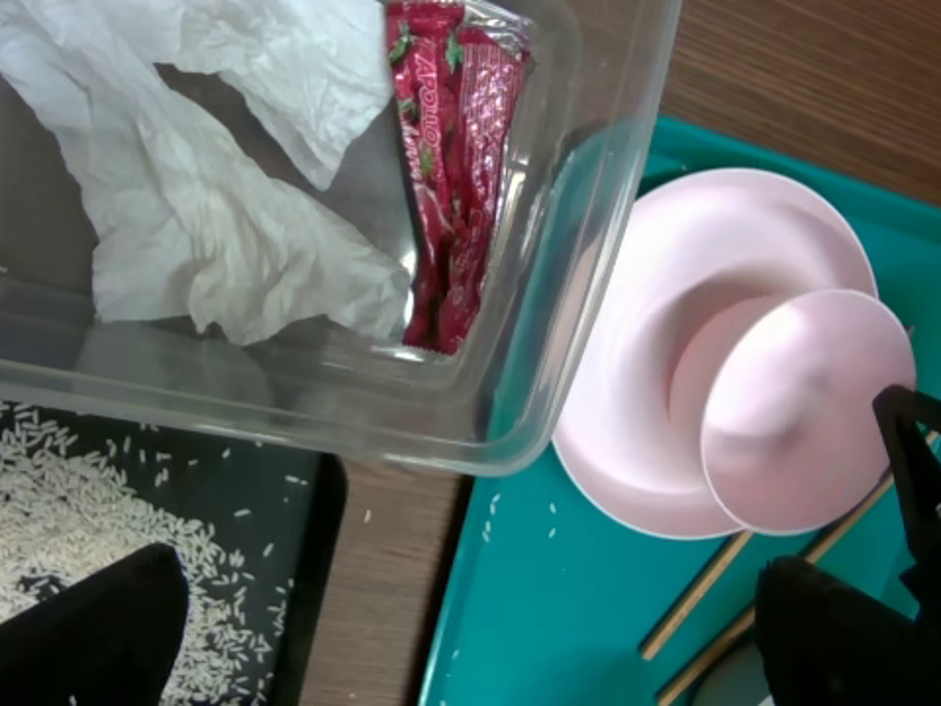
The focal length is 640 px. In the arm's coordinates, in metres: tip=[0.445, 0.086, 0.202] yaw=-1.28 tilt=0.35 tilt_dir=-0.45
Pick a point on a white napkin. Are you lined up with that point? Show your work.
White napkin: pixel (226, 252)
Going straight down, the gripper lands at: (364, 345)
Error right in the image: about -0.053 m
Error up in the image: about 0.041 m
Image right, in the arm's axes = (cos(yaw), sin(yaw)) = (cos(-1.28), sin(-1.28)) = (0.287, -0.958)
Image up, in the arm's axes = (-sin(yaw), cos(yaw)) = (0.958, 0.287)
Move = error right * image right + error up * image up = -0.053 * (0.287, -0.958) + 0.041 * (0.958, 0.287) = (0.024, 0.063) m
Target = tip + move = (0.445, 0.086) + (0.024, 0.063) = (0.469, 0.149) m
Distance to move = sqrt(0.024^2 + 0.063^2) = 0.067 m
Lined up (within 0.02 m)? 0.067 >= 0.02, so no
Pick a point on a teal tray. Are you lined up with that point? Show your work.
Teal tray: pixel (557, 601)
Going straight down, the gripper lands at: (364, 345)
Error right in the image: about 0.101 m
Error up in the image: about -0.145 m
Image right, in the arm's axes = (cos(yaw), sin(yaw)) = (cos(-1.28), sin(-1.28)) = (0.287, -0.958)
Image up, in the arm's axes = (-sin(yaw), cos(yaw)) = (0.958, 0.287)
Move = error right * image right + error up * image up = 0.101 * (0.287, -0.958) + (-0.145) * (0.958, 0.287) = (-0.110, -0.138) m
Target = tip + move = (0.445, 0.086) + (-0.110, -0.138) = (0.335, -0.052) m
Distance to move = sqrt((-0.110)^2 + (-0.138)^2) = 0.176 m
Lined up (within 0.02 m)? 0.176 >= 0.02, so no
